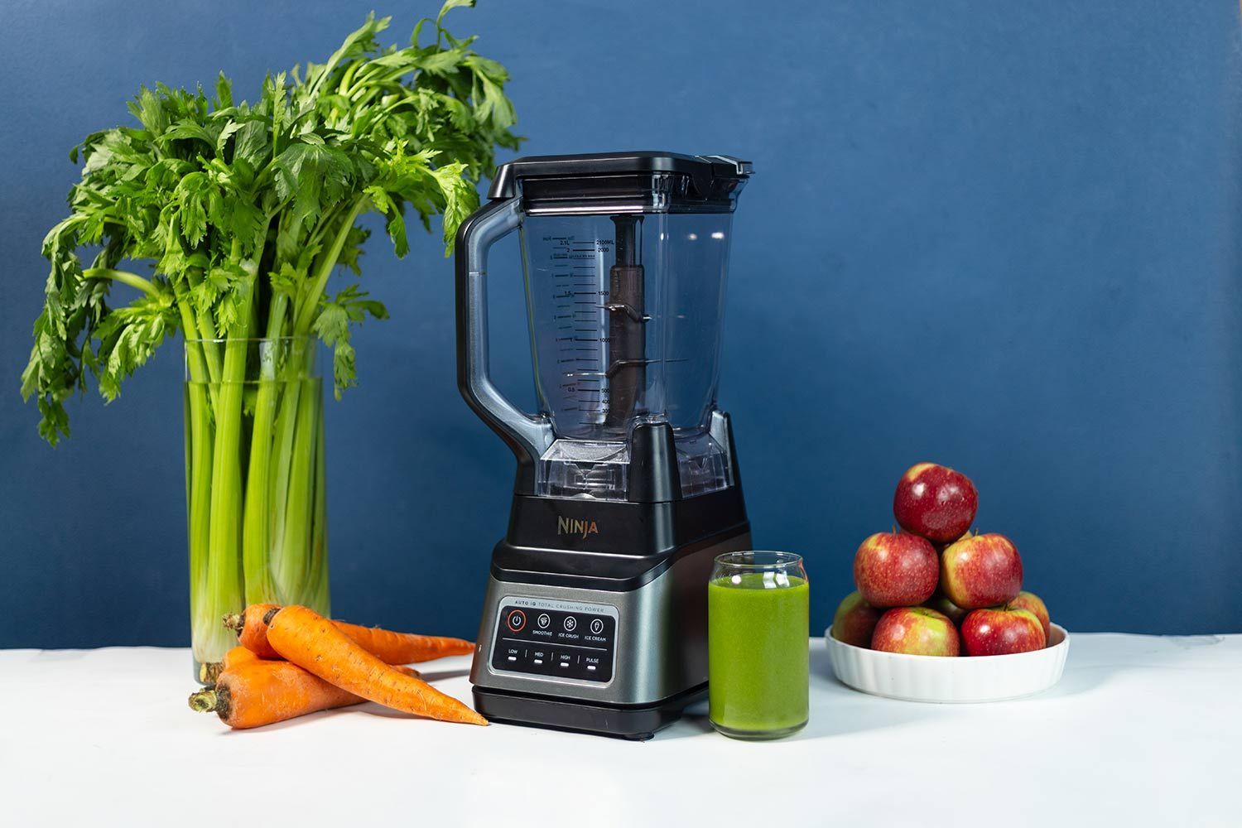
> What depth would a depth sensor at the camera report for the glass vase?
About 1.42 m
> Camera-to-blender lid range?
About 1.29 m
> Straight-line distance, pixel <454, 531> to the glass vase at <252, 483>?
About 0.30 m
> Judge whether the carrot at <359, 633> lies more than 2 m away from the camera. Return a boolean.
False
